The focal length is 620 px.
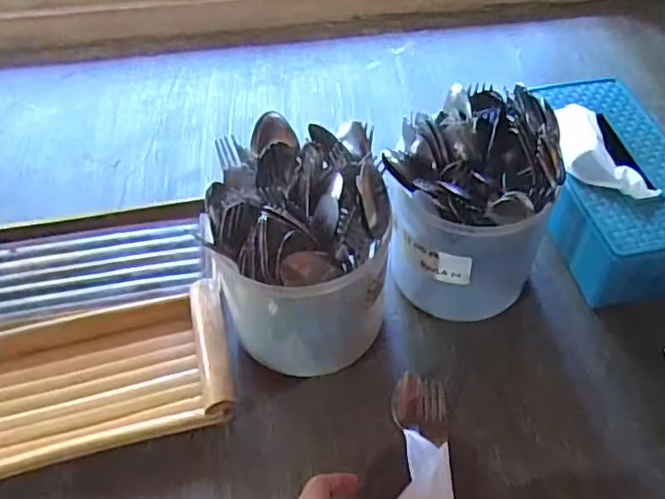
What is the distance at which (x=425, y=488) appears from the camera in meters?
0.472

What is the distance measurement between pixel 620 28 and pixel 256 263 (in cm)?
74.2

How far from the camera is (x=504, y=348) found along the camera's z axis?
550 millimetres

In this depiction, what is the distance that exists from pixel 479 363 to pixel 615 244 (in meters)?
0.157

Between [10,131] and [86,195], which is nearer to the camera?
[86,195]

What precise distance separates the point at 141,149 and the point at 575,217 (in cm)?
48.3

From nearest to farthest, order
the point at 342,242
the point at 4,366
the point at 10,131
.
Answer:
the point at 342,242 → the point at 4,366 → the point at 10,131

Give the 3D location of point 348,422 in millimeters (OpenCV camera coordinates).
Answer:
(14, 143, 514)

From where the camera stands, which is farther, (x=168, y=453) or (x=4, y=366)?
(x=4, y=366)

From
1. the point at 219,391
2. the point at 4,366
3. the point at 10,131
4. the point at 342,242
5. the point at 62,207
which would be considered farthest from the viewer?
the point at 10,131

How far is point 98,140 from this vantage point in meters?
0.748

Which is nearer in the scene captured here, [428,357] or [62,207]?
[428,357]

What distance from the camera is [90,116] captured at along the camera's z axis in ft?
2.544

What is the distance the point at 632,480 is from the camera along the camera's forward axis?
18.26 inches

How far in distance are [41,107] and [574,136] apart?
2.047 feet

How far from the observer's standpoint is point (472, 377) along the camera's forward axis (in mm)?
532

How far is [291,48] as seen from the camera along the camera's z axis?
0.879 meters

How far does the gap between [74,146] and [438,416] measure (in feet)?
1.702

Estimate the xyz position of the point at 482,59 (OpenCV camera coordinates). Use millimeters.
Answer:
(203, -256, 828)

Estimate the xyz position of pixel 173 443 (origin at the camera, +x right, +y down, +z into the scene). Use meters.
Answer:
(-0.125, 0.155, 0.510)

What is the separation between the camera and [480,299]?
0.544 metres

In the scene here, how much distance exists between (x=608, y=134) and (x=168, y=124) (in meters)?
0.492

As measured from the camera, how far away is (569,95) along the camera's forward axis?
2.118 feet
